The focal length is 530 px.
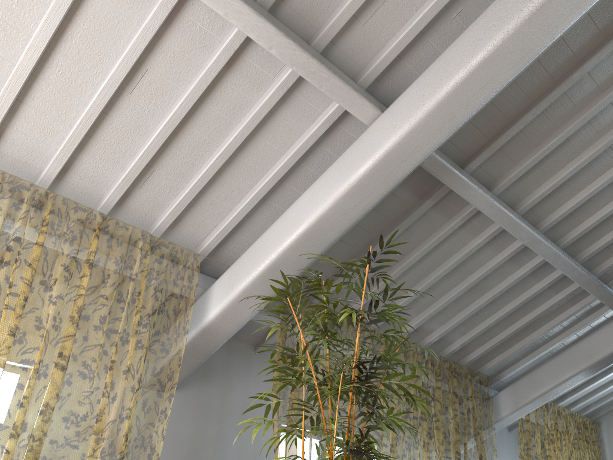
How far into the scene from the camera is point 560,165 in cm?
454

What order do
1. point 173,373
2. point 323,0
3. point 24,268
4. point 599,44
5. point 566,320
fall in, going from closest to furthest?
point 323,0
point 599,44
point 566,320
point 173,373
point 24,268

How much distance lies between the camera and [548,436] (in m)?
17.1

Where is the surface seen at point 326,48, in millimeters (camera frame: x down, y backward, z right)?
(-1149, -3368, 127)

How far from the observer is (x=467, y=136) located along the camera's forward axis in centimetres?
411

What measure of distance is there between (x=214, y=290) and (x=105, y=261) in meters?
6.53

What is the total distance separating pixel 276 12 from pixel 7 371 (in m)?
8.75

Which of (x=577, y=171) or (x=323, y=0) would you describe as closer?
(x=323, y=0)

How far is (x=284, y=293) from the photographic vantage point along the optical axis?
3.40 metres

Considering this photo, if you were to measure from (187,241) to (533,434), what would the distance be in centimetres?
1147

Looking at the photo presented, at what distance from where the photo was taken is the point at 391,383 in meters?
9.84

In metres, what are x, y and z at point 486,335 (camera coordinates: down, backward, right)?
(1.24, -6.25, 2.13)

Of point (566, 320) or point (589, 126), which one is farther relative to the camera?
point (566, 320)

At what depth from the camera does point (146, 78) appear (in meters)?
3.25

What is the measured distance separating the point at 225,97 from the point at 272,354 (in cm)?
176

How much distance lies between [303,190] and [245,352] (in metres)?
2.01

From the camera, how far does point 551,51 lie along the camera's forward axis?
12.3ft

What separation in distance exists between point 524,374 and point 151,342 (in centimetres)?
605

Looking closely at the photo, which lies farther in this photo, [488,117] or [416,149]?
[488,117]

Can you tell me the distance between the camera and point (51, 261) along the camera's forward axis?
33.0ft

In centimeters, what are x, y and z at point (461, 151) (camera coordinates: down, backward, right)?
(-62, -420, 123)

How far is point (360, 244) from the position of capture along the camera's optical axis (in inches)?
185

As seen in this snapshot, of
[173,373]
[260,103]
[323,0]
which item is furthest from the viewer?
[173,373]
